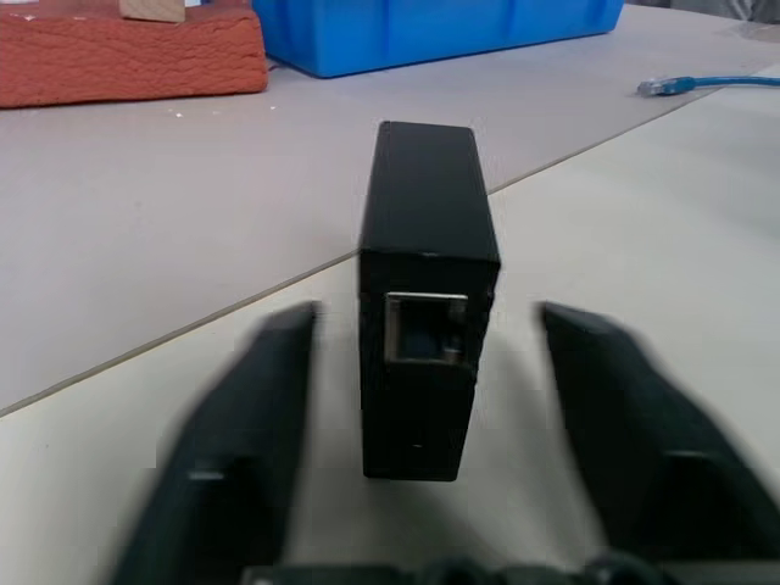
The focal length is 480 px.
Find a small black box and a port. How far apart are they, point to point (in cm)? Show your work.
Small black box: pixel (427, 244), depth ≈ 7.1 cm
Port: pixel (427, 330), depth ≈ 7.9 cm
Offset in the image plane ≈ 1.3 cm
Depth offset = 7.9 − 7.1 = 0.8 cm
Total distance = √(offset in the image plane² + depth offset²) = √(1.3² + 0.8²) = 1.5 cm
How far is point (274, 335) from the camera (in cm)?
9.3
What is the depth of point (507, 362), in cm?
12.1
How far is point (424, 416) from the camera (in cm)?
8.5
